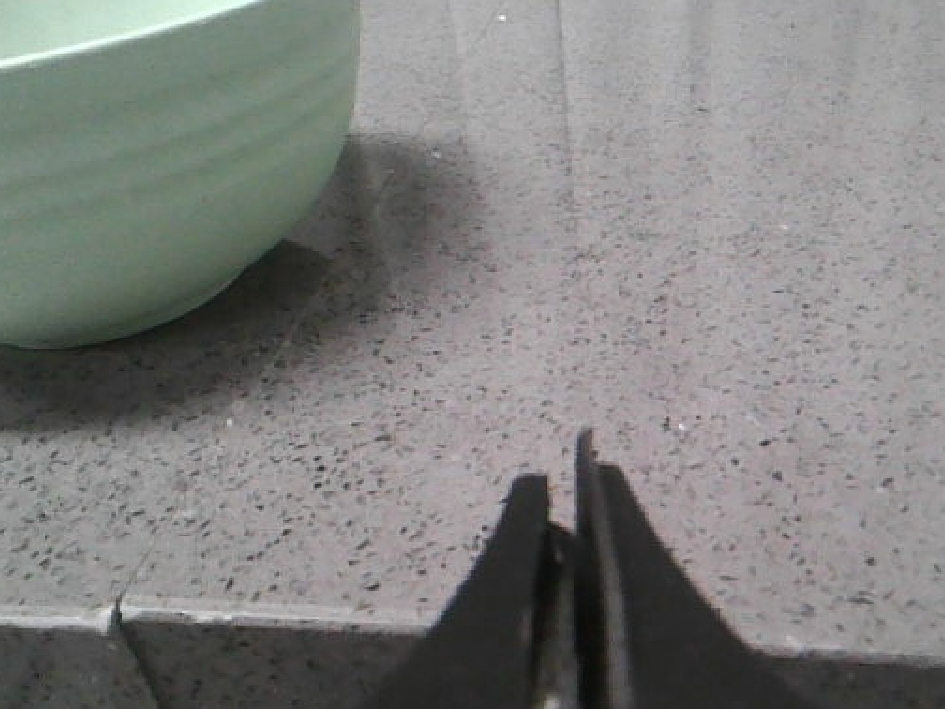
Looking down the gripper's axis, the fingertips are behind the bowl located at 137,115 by 11 cm.
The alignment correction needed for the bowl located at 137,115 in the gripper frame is 10 cm left and 3 cm up.
